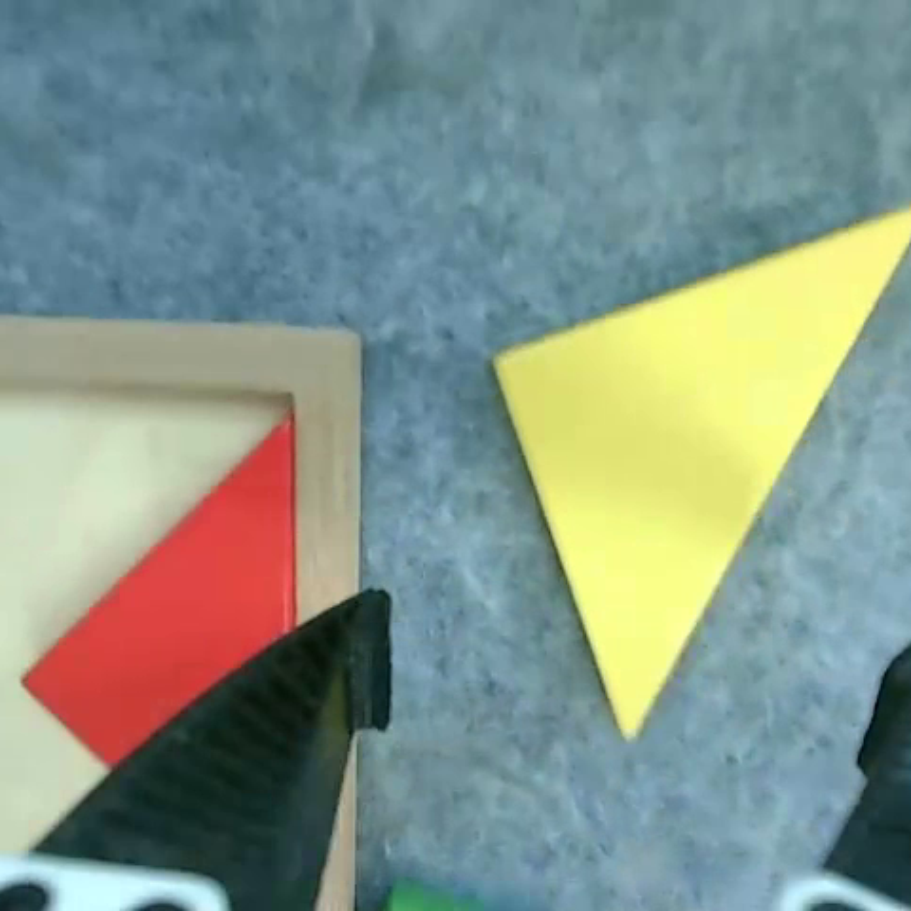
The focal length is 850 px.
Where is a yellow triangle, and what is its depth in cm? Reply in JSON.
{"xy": [661, 412], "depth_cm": 13.8}
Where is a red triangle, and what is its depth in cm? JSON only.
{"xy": [209, 596], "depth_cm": 14.4}
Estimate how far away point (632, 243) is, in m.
0.14
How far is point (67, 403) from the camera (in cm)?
14.6
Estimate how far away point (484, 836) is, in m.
0.16
